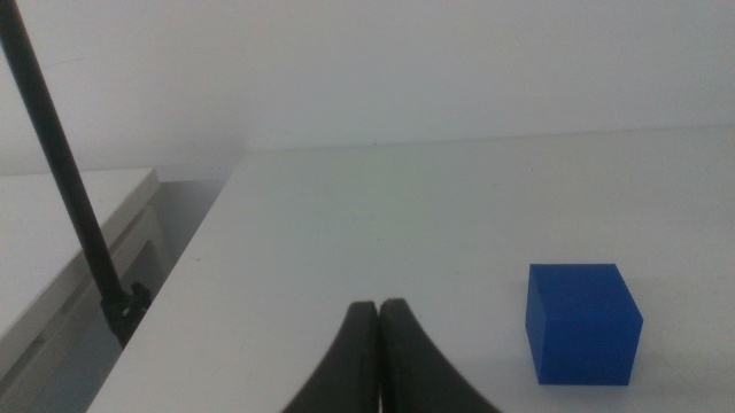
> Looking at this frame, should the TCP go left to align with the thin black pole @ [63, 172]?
yes
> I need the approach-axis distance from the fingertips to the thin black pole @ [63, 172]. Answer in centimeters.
approximately 28.7 centimeters
